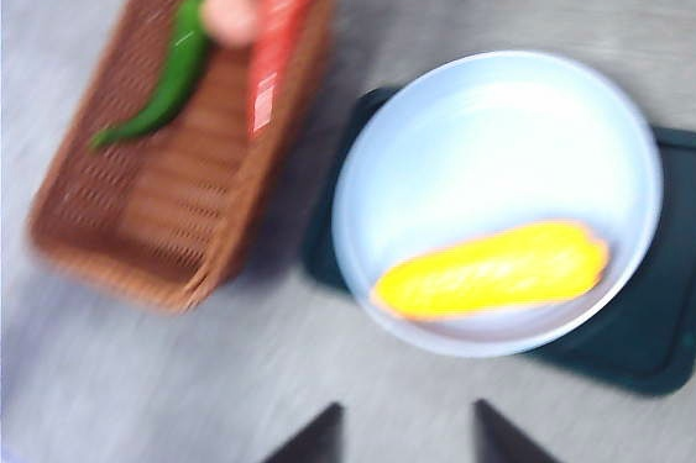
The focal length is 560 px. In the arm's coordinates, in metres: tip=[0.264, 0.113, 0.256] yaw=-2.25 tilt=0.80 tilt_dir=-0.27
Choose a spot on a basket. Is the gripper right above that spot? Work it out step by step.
Basket: pixel (150, 217)
Going straight down, the gripper lands at: (553, 459)
Gap right in the image ~ -0.305 m
Gap up in the image ~ 0.192 m
Image right, in the arm's axes = (cos(yaw), sin(yaw)) = (cos(-2.25), sin(-2.25)) = (-0.628, -0.778)
Image up, in the arm's axes = (-sin(yaw), cos(yaw)) = (0.778, -0.628)
Move = gap right * image right + gap up * image up = -0.305 * (-0.628, -0.778) + 0.192 * (0.778, -0.628) = (0.341, 0.117) m
New position = tip + move = (0.264, 0.113) + (0.341, 0.117) = (0.605, 0.230) m
Length of the move = sqrt(0.341**2 + 0.117**2) = 0.361 m
Lined up (within 0.02 m)? 0.361 >= 0.02, so no
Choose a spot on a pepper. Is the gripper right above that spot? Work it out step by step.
Pepper: pixel (188, 48)
Going straight down, the gripper lands at: (553, 459)
Gap right in the image ~ -0.253 m
Gap up in the image ~ 0.316 m
Image right, in the arm's axes = (cos(yaw), sin(yaw)) = (cos(-2.25), sin(-2.25)) = (-0.628, -0.778)
Image up, in the arm's axes = (-sin(yaw), cos(yaw)) = (0.778, -0.628)
Move = gap right * image right + gap up * image up = -0.253 * (-0.628, -0.778) + 0.316 * (0.778, -0.628) = (0.405, -0.002) m
New position = tip + move = (0.264, 0.113) + (0.405, -0.002) = (0.669, 0.111) m
Length of the move = sqrt(0.405**2 + (-0.002)**2) = 0.405 m
Lined up (within 0.02 m)? 0.405 >= 0.02, so no
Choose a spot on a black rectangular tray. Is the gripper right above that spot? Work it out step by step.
Black rectangular tray: pixel (638, 345)
Going straight down, the gripper lands at: (553, 459)
Gap right in the image ~ 0.052 m
Gap up in the image ~ 0.063 m
Image right, in the arm's axes = (cos(yaw), sin(yaw)) = (cos(-2.25), sin(-2.25)) = (-0.628, -0.778)
Image up, in the arm's axes = (-sin(yaw), cos(yaw)) = (0.778, -0.628)
Move = gap right * image right + gap up * image up = 0.052 * (-0.628, -0.778) + 0.063 * (0.778, -0.628) = (0.016, -0.080) m
New position = tip + move = (0.264, 0.113) + (0.016, -0.080) = (0.280, 0.033) m
Length of the move = sqrt(0.016**2 + (-0.080)**2) = 0.082 m
Lined up (within 0.02 m)? 0.082 >= 0.02, so no
